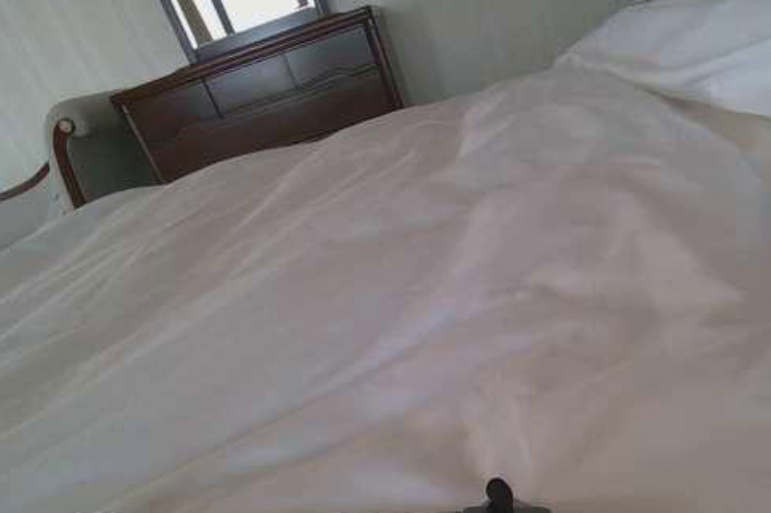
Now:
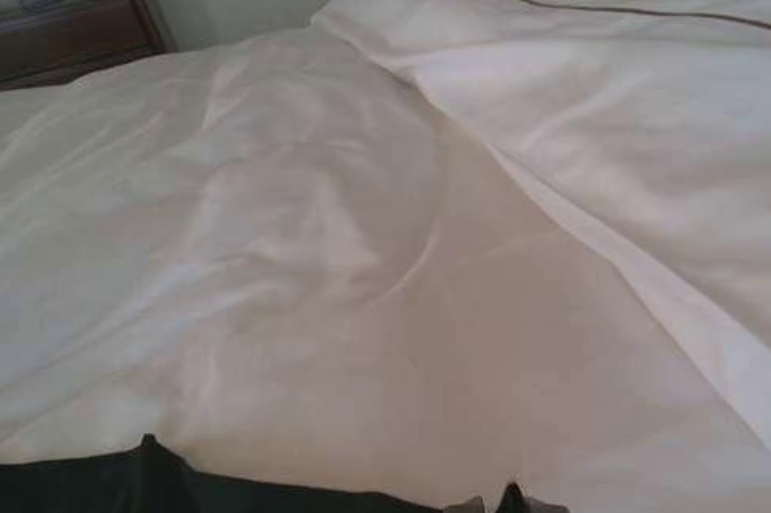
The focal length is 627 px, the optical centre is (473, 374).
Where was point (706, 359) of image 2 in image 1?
out of view
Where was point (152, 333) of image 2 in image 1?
[421, 380]
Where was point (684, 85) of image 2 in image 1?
out of view
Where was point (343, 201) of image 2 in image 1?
[653, 222]
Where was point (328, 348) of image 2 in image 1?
[699, 421]
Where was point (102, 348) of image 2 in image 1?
[362, 394]
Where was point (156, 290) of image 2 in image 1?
[424, 326]
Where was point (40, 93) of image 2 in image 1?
[305, 145]
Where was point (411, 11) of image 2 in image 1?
[700, 20]
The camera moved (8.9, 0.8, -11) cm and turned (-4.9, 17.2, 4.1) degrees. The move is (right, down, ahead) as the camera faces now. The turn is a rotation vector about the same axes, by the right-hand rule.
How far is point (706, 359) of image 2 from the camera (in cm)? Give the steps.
In image 1: out of view, so can't triangulate
Depth ≈ 26.9 cm
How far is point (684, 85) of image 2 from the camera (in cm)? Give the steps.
In image 1: out of view, so can't triangulate
Depth ≈ 34.5 cm
